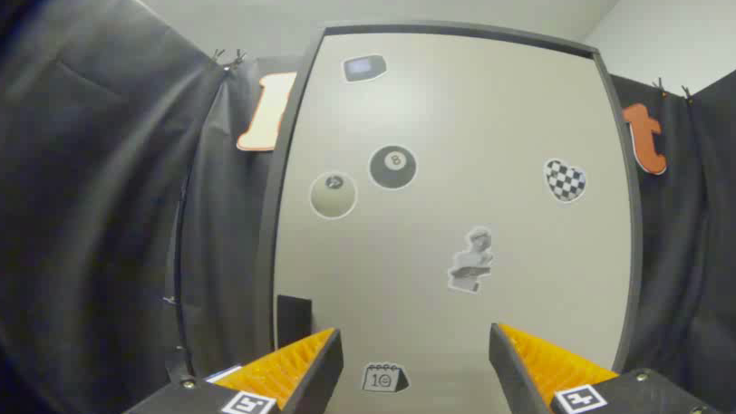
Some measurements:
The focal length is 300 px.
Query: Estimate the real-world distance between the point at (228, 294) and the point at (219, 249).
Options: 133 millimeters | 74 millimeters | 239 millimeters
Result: 133 millimeters
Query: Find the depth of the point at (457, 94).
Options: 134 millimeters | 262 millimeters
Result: 262 millimeters
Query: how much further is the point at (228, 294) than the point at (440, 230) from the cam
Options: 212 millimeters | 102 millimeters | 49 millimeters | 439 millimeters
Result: 439 millimeters
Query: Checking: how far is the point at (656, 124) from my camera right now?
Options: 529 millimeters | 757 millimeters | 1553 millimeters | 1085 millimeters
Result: 529 millimeters
